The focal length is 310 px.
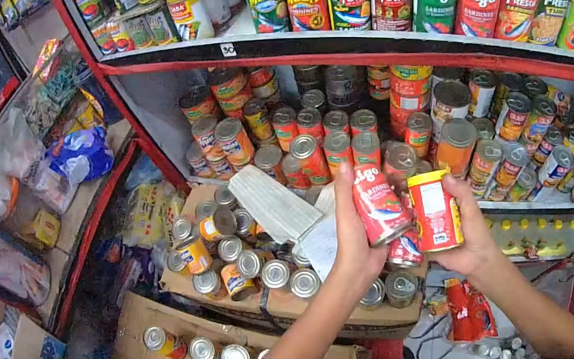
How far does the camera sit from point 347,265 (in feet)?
1.032

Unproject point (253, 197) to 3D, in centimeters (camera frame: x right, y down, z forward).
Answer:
(-6.7, 3.7, 62.3)

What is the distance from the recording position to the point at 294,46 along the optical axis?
384 mm

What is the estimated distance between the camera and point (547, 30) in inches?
9.87

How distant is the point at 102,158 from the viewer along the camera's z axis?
22.65 inches

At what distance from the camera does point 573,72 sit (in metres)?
0.259

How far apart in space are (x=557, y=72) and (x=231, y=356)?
65.8 cm

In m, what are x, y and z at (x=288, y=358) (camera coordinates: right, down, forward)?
(-0.007, 0.210, 0.322)

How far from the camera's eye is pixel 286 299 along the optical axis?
1.751 ft

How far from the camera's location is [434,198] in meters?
0.303

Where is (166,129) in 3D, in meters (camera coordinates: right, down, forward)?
(-0.294, -0.112, 0.702)

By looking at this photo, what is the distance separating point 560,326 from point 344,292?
10.83 inches

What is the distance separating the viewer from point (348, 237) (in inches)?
12.50

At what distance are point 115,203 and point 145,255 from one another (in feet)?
0.709

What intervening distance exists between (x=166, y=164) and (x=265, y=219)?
0.337 meters

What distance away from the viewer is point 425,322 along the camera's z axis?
3.835 ft
